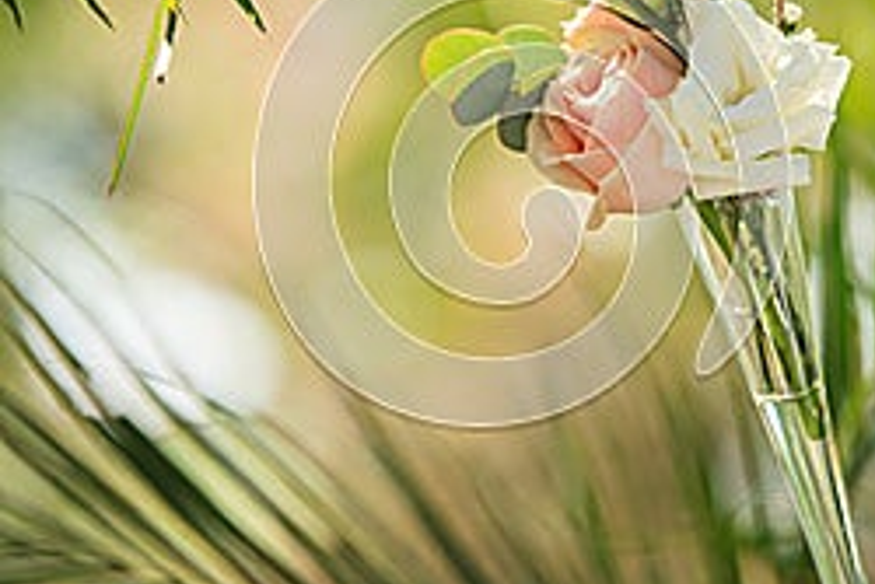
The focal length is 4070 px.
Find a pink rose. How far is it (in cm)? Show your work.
Position in the image: (610, 117)
Edges: (600, 5), (621, 211)
Size in the image = √((621 − 600)² + (211 − 5)²) = 207 px
Actual size ≈ 5.4 cm
Distance from the camera = focal length × actual size / size in the image = 4070 × 5.4 / 207 = 106.2 cm
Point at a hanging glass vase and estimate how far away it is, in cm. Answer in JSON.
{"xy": [796, 428], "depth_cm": 109.8}
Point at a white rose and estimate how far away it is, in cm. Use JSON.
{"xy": [754, 99], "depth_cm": 105.5}
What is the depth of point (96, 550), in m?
1.524
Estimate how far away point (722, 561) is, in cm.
153.9
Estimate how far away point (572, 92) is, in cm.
105.8
